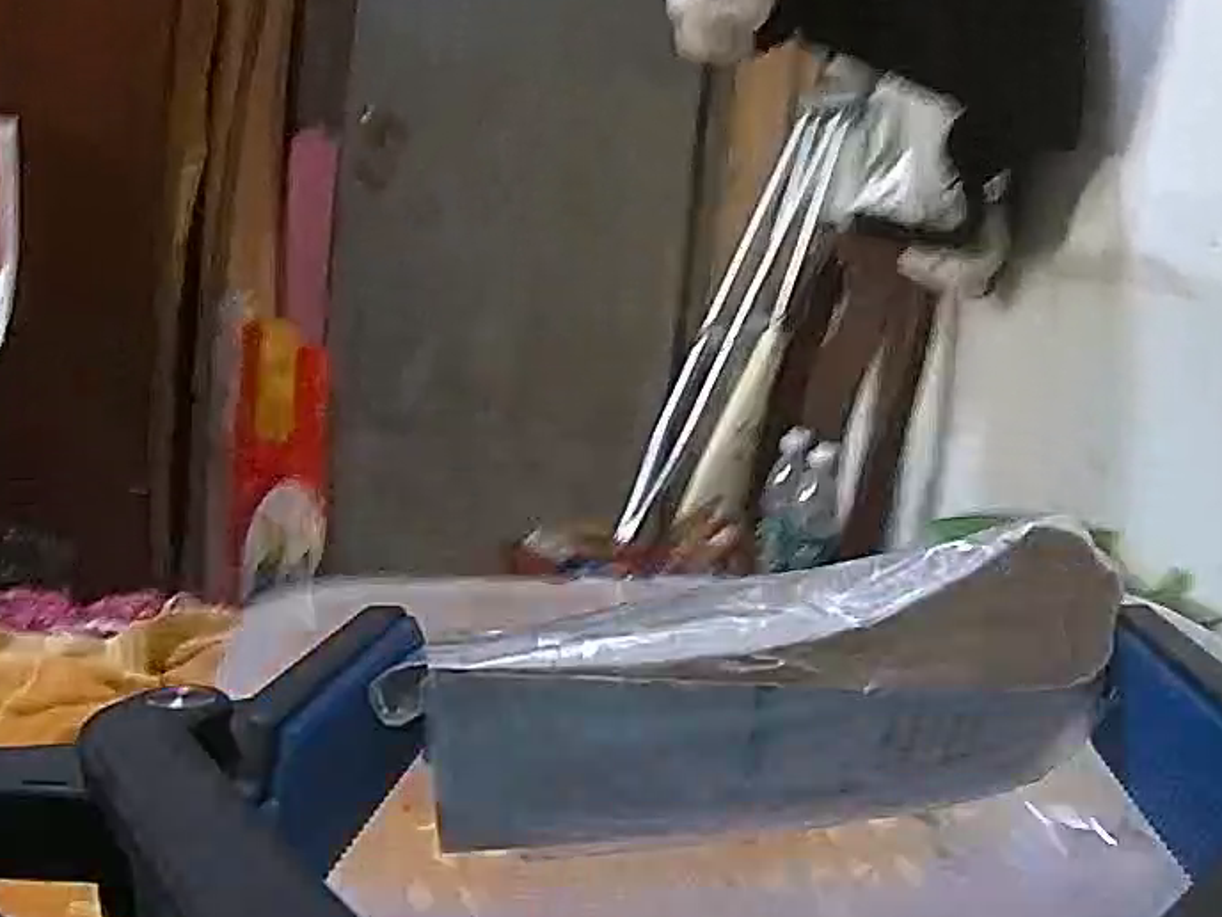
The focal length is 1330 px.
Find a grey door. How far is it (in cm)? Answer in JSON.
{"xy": [508, 135], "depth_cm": 270.3}
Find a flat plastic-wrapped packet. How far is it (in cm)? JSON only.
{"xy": [757, 713], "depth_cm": 13.3}
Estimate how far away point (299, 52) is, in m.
2.611
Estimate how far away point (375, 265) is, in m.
2.640
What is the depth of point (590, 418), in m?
2.820
